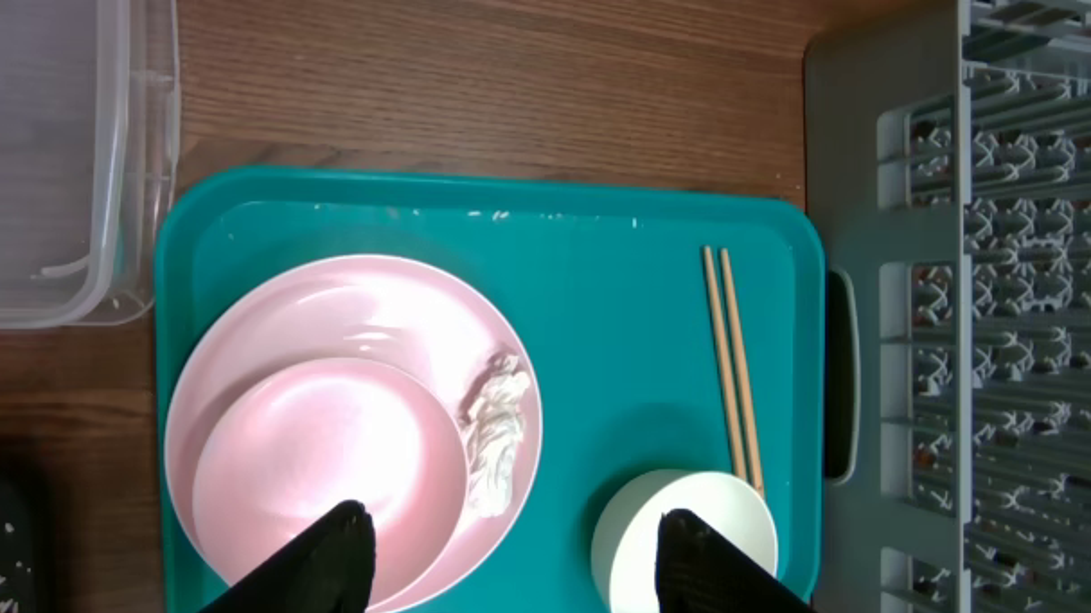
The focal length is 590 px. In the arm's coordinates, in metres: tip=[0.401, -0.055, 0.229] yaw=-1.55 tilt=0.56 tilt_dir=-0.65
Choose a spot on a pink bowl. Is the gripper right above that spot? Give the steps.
Pink bowl: pixel (338, 432)
Going straight down, the gripper lands at: (358, 379)
Gap right in the image ≈ -0.010 m
Gap up in the image ≈ -0.028 m
Image right, in the arm's axes = (cos(yaw), sin(yaw)) = (cos(-1.55), sin(-1.55)) = (0.021, -1.000)
Image up, in the arm's axes = (-sin(yaw), cos(yaw)) = (1.000, 0.021)
Move = gap right × image right + gap up × image up = -0.010 × (0.021, -1.000) + (-0.028) × (1.000, 0.021) = (-0.028, 0.009) m
Target = tip + move = (0.401, -0.055) + (-0.028, 0.009) = (0.373, -0.046) m
Distance to move = √((-0.028)² + 0.009²) = 0.029 m
Lined up (within 0.02 m)? 0.029 ≥ 0.02, so no
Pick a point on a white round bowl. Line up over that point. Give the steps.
White round bowl: pixel (709, 493)
Going straight down, the gripper lands at: (358, 379)
Gap right in the image ≈ 0.196 m
Gap up in the image ≈ -0.070 m
Image right, in the arm's axes = (cos(yaw), sin(yaw)) = (cos(-1.55), sin(-1.55)) = (0.021, -1.000)
Image up, in the arm's axes = (-sin(yaw), cos(yaw)) = (1.000, 0.021)
Move = gap right × image right + gap up × image up = 0.196 × (0.021, -1.000) + (-0.070) × (1.000, 0.021) = (-0.066, -0.197) m
Target = tip + move = (0.401, -0.055) + (-0.066, -0.197) = (0.335, -0.252) m
Distance to move = √((-0.066)² + (-0.197)²) = 0.208 m
Lined up before the move (within 0.02 m)? 0.208 ≥ 0.02, so no
